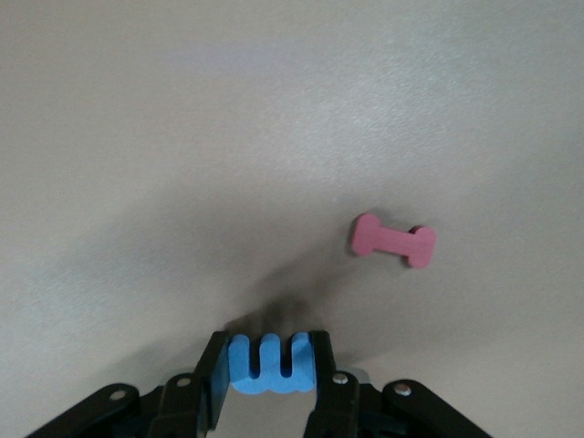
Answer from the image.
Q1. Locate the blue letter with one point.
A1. (268, 363)

